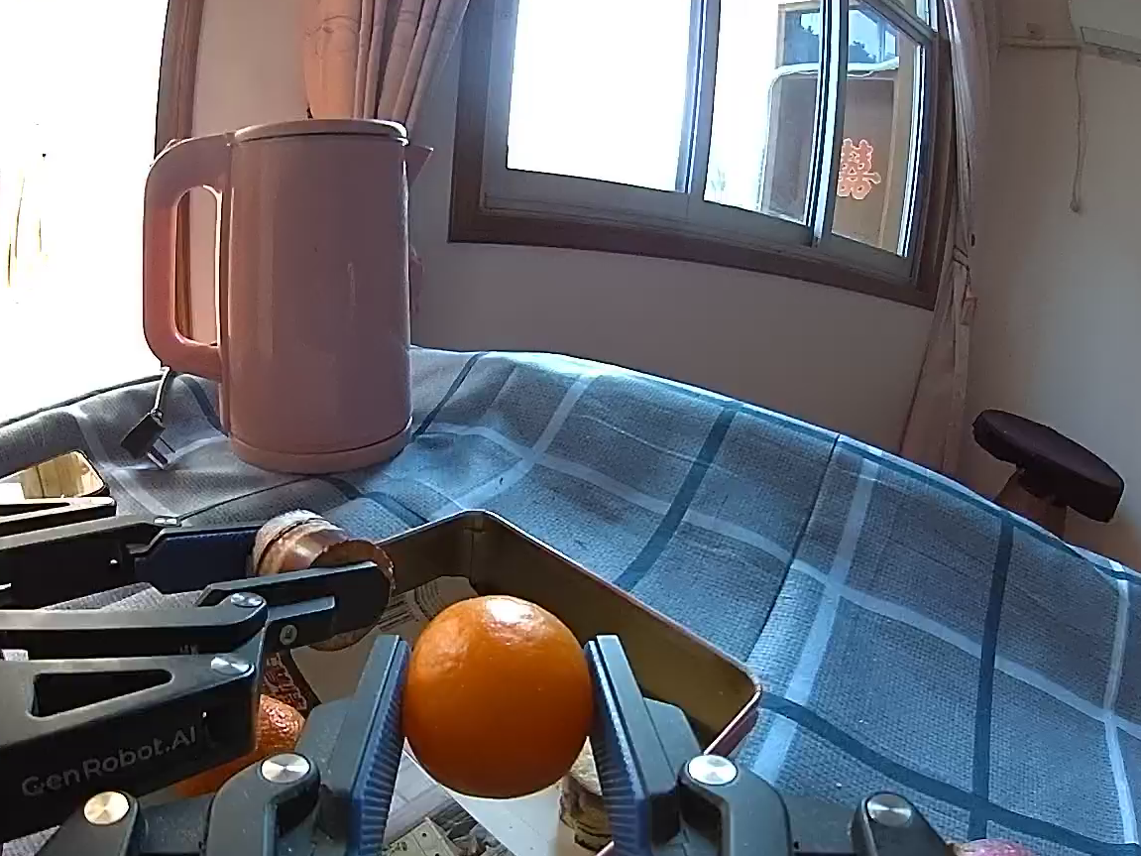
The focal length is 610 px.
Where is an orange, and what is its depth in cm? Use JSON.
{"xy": [498, 700], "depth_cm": 9.7}
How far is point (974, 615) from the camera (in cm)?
25.6
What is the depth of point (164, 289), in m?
0.347
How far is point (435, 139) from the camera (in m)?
0.980
